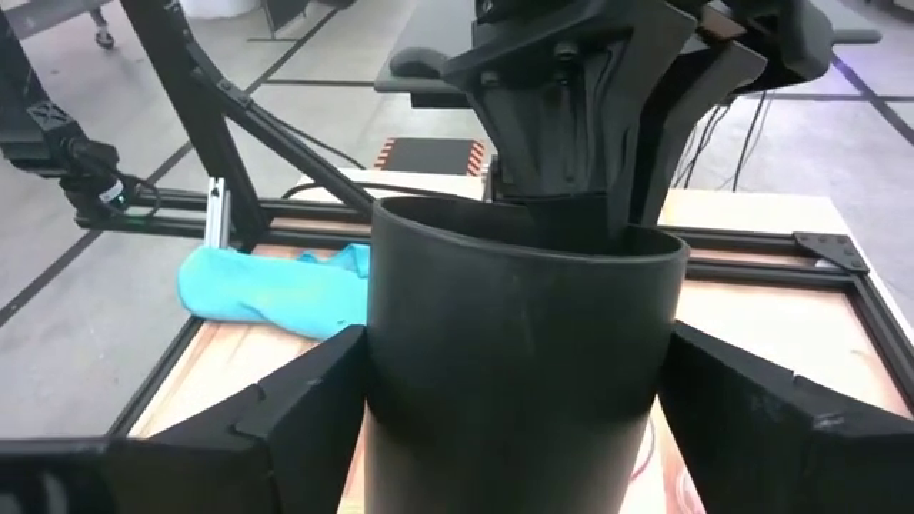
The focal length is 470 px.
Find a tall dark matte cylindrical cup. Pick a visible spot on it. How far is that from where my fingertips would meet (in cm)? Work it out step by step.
Where the fingertips would meet: pixel (505, 339), depth ≈ 10.9 cm
Tall dark matte cylindrical cup: pixel (519, 327), depth ≈ 7.5 cm
Ahead = object depth - fingertip depth = 7.5 - 10.9 = -3.4 cm
Right of the fingertips ≈ -0.1 cm
Down from the fingertips ≈ -0.8 cm
Distance = √(ahead² + right² + down²) = √((-3.4)² + (-0.1)² + (-0.8)²) = 3.5 cm
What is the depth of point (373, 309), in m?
0.093
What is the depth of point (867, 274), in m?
0.516
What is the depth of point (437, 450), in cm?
8.5
